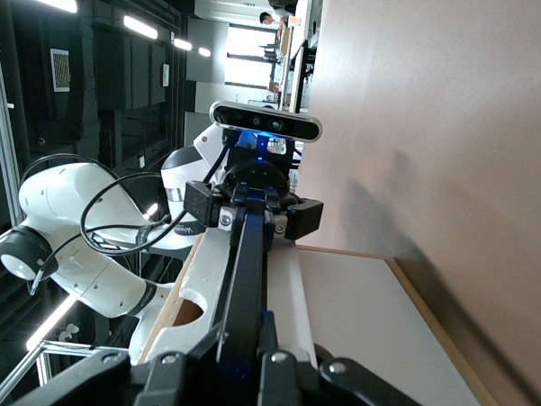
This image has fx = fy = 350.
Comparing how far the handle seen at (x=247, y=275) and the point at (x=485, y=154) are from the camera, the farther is the point at (x=485, y=154).
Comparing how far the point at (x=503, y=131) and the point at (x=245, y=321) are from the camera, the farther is the point at (x=503, y=131).
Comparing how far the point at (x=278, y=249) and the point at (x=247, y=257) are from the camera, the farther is the point at (x=278, y=249).
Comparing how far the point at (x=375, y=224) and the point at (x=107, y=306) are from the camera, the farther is the point at (x=107, y=306).
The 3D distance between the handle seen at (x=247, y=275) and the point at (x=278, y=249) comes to 9.3 centimetres.
